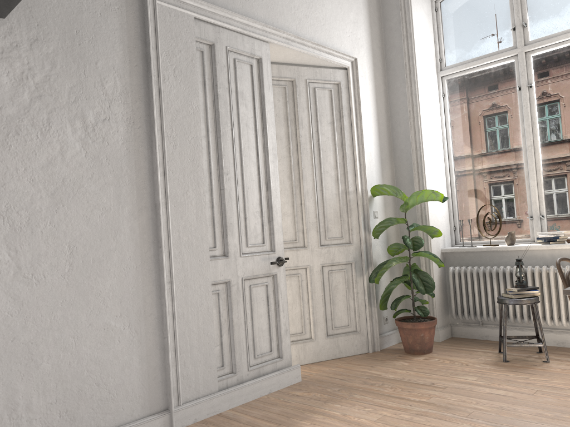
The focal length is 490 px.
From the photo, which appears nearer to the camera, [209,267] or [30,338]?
[30,338]

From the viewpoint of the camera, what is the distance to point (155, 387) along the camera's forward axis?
10.2 ft

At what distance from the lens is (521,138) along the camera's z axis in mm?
4958

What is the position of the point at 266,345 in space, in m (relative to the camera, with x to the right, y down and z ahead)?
(-0.14, 1.01, 3.88)

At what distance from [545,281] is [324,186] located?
2174 millimetres

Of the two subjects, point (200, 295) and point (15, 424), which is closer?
point (15, 424)

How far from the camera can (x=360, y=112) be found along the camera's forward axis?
493 centimetres

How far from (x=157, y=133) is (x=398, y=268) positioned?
3108mm

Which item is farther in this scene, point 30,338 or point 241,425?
point 241,425

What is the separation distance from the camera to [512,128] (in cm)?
502

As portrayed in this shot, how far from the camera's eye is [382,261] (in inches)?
200

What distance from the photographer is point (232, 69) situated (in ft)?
12.6

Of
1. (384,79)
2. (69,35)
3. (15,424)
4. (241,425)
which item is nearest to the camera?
(15,424)

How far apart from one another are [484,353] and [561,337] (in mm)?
737

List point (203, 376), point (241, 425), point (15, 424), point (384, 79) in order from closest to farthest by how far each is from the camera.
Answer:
point (15, 424), point (241, 425), point (203, 376), point (384, 79)

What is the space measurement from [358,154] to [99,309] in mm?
2963

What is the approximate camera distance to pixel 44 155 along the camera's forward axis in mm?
2725

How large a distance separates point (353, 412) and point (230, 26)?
9.63 feet

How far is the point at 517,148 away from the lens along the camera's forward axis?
4986mm

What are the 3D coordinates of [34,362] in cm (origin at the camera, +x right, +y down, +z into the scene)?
(-132, 76, 261)

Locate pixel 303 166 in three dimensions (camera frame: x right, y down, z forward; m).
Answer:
(0.17, -0.48, 4.65)

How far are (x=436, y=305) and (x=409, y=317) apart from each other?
1.23 feet

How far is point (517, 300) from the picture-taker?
4.14 m
